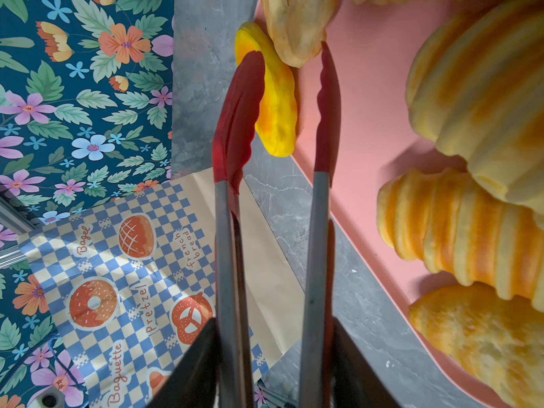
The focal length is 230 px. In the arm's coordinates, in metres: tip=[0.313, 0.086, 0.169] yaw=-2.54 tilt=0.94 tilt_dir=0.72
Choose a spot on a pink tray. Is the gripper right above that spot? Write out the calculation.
Pink tray: at (375, 36)
Going straight down, the gripper lands at: (406, 220)
Offset right in the picture ≈ -0.071 m
Offset up in the picture ≈ 0.097 m
Picture right, in the arm's axes = (cos(yaw), sin(yaw)) = (cos(-2.54), sin(-2.54)) = (-0.824, -0.566)
Picture up, in the arm's axes = (-sin(yaw), cos(yaw)) = (0.566, -0.824)
Move = offset right · picture right + offset up · picture up = -0.071 · (-0.824, -0.566) + 0.097 · (0.566, -0.824) = (0.113, -0.040) m
Target = tip + move = (0.313, 0.086) + (0.113, -0.040) = (0.426, 0.046) m
Length of the move = √(0.113² + (-0.040)²) = 0.120 m
Lined up (within 0.02 m)? 0.120 ≥ 0.02, so no
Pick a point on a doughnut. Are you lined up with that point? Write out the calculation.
Doughnut: at (94, 301)
Going straight down, the gripper lands at: (406, 220)
Offset right in the picture ≈ -0.193 m
Offset up in the picture ≈ -0.129 m
Picture right, in the arm's axes = (cos(yaw), sin(yaw)) = (cos(-2.54), sin(-2.54)) = (-0.824, -0.566)
Picture up, in the arm's axes = (-sin(yaw), cos(yaw)) = (0.566, -0.824)
Move = offset right · picture right + offset up · picture up = -0.193 · (-0.824, -0.566) + (-0.129) · (0.566, -0.824) = (0.086, 0.216) m
Target = tip + move = (0.313, 0.086) + (0.086, 0.216) = (0.399, 0.302) m
Length of the move = √(0.086² + 0.216²) = 0.232 m
Lined up (within 0.02 m)? 0.232 ≥ 0.02, so no
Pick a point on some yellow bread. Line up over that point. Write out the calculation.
Yellow bread: at (516, 346)
Going straight down, the gripper lands at: (406, 220)
Offset right in the picture ≈ 0.072 m
Offset up in the picture ≈ -0.038 m
Picture right, in the arm's axes = (cos(yaw), sin(yaw)) = (cos(-2.54), sin(-2.54)) = (-0.824, -0.566)
Picture up, in the arm's axes = (-sin(yaw), cos(yaw)) = (0.566, -0.824)
Move = offset right · picture right + offset up · picture up = 0.072 · (-0.824, -0.566) + (-0.038) · (0.566, -0.824) = (-0.081, -0.009) m
Target = tip + move = (0.313, 0.086) + (-0.081, -0.009) = (0.232, 0.077) m
Length of the move = √((-0.081)² + (-0.009)²) = 0.081 m
Lined up already (within 0.02 m)? 0.081 ≥ 0.02, so no
